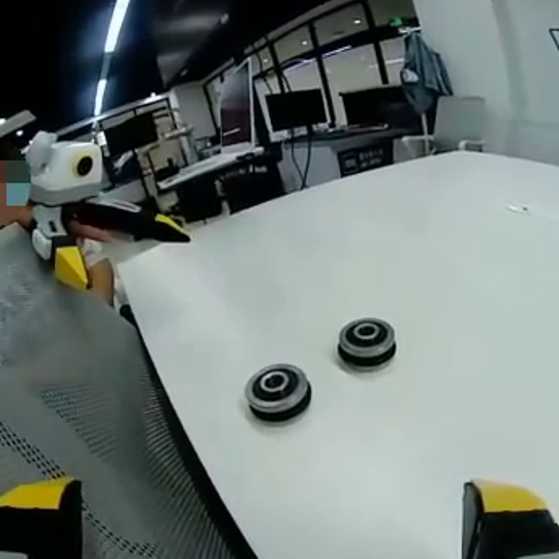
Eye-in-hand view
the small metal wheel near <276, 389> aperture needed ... 0.043 meters
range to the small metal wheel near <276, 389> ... 0.217 meters
